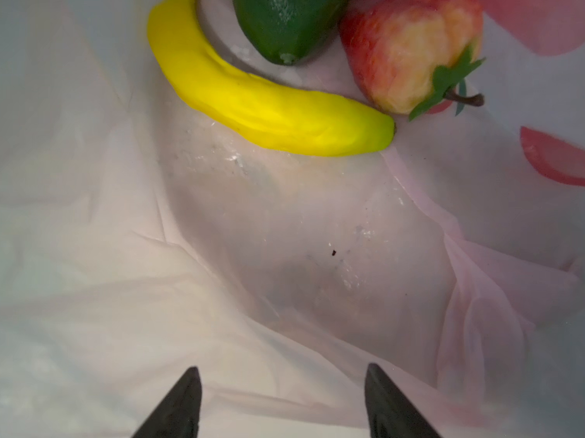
fingertips to the banana at (x=263, y=108) along approach axis:
101 millimeters.
the green fruit at (x=283, y=19) separation from fingertips:
155 millimeters.
distance, fingertips to the red fruit at (x=412, y=47):
151 millimeters.
the banana at (x=263, y=108) side-to-side offset:
Left 7 millimeters.
